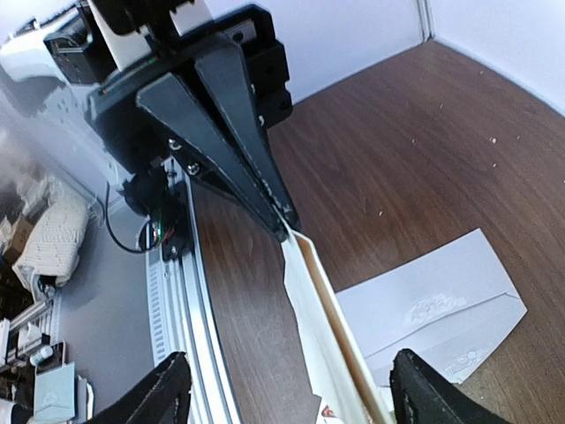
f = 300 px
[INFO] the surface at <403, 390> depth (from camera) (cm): 8
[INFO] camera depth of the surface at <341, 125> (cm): 55
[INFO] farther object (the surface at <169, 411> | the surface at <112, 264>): surface at <112, 264>
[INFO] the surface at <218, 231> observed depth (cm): 52
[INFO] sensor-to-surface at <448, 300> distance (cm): 31
